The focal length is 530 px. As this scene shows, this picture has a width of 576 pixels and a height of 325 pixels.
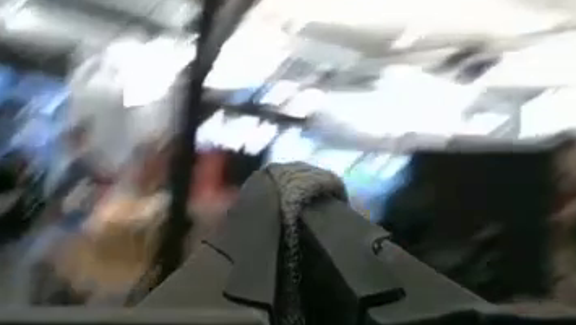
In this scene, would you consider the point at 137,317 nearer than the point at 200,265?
Yes

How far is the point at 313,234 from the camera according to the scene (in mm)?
82

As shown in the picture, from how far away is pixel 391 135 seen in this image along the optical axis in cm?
390.4

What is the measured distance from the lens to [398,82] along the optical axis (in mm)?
3926

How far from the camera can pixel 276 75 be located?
3.676 m

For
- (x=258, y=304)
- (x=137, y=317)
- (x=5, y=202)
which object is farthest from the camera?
(x=5, y=202)

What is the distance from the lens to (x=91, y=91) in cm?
345.3

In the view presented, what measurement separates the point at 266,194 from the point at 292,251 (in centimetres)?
1.1

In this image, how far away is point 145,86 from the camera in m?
3.564

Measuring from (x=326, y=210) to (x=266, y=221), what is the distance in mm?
11

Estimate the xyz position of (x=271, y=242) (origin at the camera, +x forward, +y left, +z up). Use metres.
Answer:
(0.076, 0.003, -0.011)

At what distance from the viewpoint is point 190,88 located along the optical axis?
0.623 m

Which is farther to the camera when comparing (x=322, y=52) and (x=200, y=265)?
(x=322, y=52)

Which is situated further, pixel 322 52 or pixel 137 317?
pixel 322 52

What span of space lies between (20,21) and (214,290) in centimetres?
379.1

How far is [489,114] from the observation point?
4077mm

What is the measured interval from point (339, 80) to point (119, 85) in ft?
5.137

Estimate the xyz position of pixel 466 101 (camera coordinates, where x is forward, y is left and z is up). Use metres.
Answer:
(4.039, -1.313, 0.462)

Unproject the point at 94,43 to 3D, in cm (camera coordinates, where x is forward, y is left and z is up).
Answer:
(344.1, 133.0, 81.8)

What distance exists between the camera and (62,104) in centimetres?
339.7

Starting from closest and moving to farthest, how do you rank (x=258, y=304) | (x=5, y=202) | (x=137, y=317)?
(x=137, y=317), (x=258, y=304), (x=5, y=202)

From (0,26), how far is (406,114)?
9.493ft

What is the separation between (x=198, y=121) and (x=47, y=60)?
10.420 feet
